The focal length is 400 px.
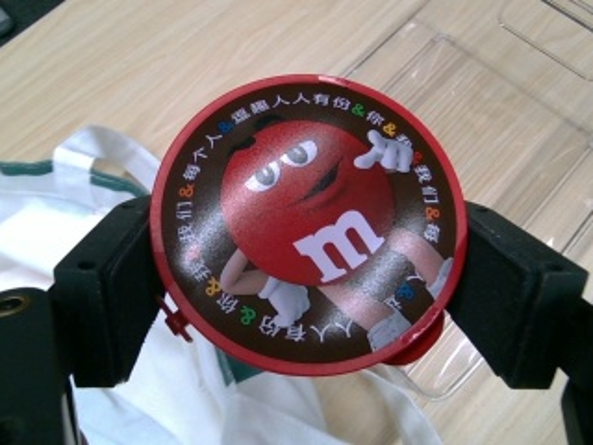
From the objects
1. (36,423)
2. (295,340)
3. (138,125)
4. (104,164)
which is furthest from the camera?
(138,125)

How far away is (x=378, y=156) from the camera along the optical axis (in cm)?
9.2

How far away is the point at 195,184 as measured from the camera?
0.088 m

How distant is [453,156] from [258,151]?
0.879ft

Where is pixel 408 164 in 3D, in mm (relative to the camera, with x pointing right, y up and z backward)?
(25, 13, -92)

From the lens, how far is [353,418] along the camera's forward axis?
26.4 cm

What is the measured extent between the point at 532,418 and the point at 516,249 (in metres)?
0.249

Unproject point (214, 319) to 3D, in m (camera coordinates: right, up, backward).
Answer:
(-0.017, -0.020, -0.082)

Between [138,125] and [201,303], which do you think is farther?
[138,125]

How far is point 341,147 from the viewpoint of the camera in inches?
3.61

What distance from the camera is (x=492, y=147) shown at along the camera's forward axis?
0.325m

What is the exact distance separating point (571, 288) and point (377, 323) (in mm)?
35

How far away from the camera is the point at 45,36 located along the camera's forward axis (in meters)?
0.350

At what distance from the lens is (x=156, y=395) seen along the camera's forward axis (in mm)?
255

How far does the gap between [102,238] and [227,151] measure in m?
0.032

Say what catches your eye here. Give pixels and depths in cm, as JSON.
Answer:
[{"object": "round red candy tin", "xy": [306, 223], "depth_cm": 8.8}]

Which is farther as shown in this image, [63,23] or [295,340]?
[63,23]

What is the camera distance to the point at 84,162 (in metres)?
0.225
